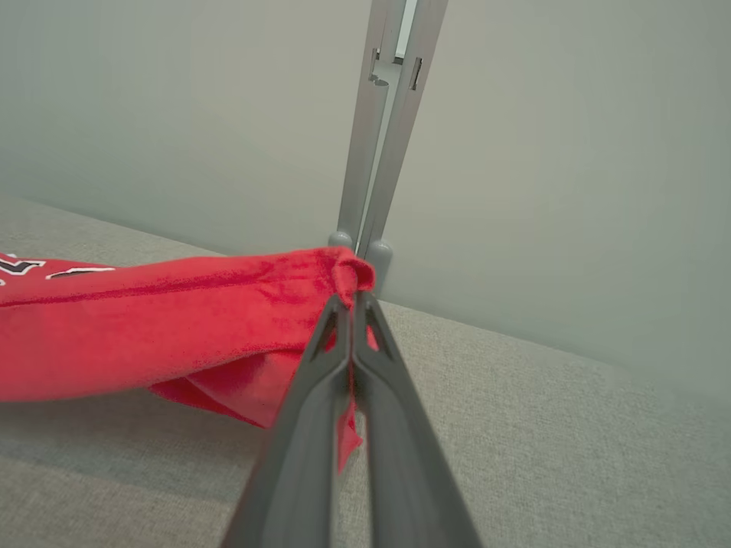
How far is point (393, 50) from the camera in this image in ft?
1.451

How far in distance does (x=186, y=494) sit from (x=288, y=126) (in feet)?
1.500

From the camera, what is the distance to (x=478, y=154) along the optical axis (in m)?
0.498

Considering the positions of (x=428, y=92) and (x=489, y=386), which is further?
(x=428, y=92)

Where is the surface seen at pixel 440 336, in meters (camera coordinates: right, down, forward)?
(0.064, 0.054, 0.331)

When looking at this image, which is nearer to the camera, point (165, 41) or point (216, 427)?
point (216, 427)

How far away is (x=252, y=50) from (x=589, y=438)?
1.745ft

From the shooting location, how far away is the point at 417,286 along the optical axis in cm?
65.3

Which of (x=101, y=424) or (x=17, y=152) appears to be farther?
(x=17, y=152)

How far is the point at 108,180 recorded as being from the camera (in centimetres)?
63.0

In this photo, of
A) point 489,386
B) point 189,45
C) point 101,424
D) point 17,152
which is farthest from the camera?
point 17,152

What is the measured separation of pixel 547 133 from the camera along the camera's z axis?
1.529ft

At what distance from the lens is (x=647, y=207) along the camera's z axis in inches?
19.44

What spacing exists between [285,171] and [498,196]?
306mm

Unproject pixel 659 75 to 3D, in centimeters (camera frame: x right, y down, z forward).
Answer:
(31.0, -21.0, 40.7)

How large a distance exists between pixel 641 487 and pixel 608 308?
39.9 cm

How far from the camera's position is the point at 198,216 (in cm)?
64.2

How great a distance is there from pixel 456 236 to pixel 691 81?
30.7 centimetres

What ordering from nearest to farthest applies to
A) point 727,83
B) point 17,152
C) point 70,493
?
point 70,493 → point 727,83 → point 17,152

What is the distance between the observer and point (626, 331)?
61.7cm

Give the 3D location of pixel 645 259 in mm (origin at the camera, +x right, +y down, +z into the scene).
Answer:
(382, -19, 536)

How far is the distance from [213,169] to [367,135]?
0.253 metres

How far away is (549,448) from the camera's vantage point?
263 millimetres
